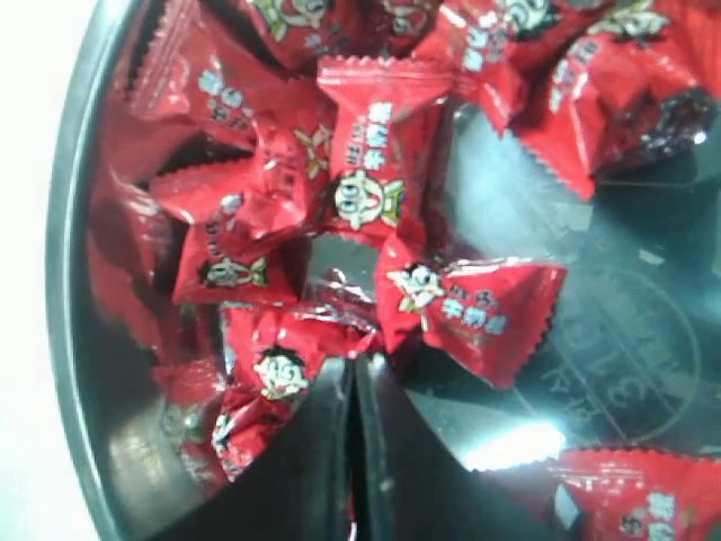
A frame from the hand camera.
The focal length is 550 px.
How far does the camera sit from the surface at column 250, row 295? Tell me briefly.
The distance from the camera to the surface at column 250, row 295 is 5.7 in.
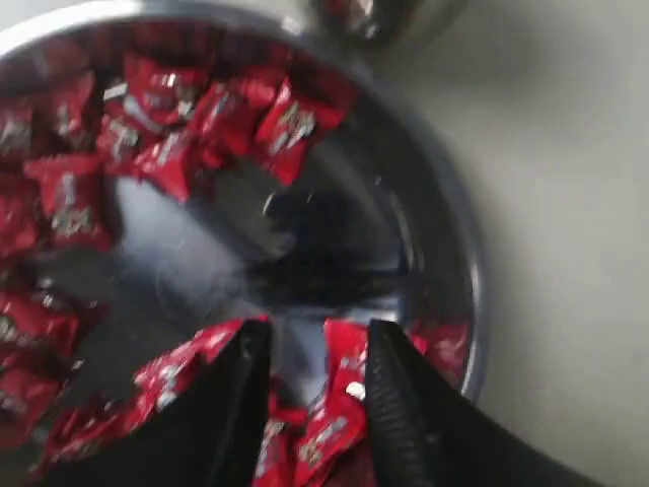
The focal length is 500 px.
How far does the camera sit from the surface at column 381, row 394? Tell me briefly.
The distance from the camera to the surface at column 381, row 394 is 3.9 in.
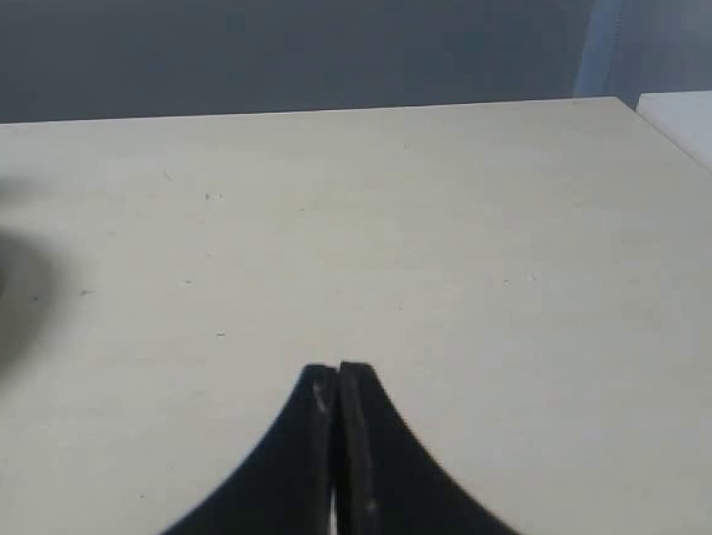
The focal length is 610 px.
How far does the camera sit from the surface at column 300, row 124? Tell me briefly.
The distance from the camera to the surface at column 300, row 124 is 24.9 in.
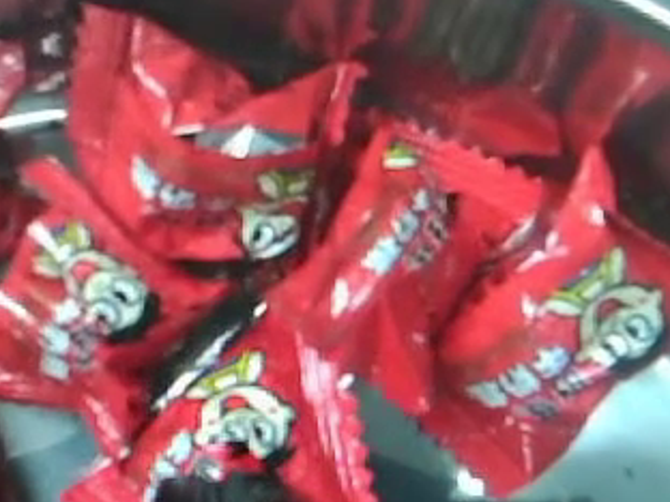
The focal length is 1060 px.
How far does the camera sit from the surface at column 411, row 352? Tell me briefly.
The distance from the camera to the surface at column 411, row 352 is 4.8 in.
